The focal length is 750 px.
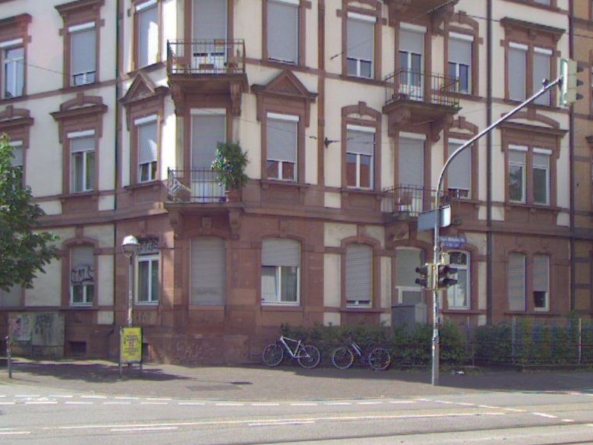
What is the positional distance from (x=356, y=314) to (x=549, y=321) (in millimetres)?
5935

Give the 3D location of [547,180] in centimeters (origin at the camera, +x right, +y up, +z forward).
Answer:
(934, 146, 2861)

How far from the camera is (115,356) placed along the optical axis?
2348 centimetres

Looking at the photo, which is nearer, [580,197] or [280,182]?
[280,182]

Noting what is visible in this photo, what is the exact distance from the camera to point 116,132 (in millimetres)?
24881

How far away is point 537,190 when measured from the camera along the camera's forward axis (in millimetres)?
28705

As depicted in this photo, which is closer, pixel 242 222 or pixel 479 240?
pixel 242 222

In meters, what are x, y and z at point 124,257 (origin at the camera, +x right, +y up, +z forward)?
(-5.62, -1.08, 24.09)

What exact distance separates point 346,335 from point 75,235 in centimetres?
1007

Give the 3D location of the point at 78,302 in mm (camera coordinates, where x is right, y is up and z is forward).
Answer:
(-7422, -2612, 25023)

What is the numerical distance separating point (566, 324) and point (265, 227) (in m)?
9.65

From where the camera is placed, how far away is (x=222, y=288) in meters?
22.7

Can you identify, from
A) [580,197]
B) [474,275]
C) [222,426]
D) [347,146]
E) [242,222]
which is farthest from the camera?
[580,197]

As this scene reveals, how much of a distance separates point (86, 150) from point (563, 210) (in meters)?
17.8

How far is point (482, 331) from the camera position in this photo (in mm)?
23539

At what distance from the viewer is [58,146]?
26.1 m

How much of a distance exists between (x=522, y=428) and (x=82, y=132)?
1989cm

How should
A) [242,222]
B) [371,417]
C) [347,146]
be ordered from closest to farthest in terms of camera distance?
[371,417], [242,222], [347,146]

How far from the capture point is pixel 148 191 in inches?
933

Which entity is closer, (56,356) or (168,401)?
(168,401)

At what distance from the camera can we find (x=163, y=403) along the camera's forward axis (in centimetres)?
1230

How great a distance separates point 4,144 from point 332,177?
10133mm

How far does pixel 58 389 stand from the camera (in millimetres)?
15259
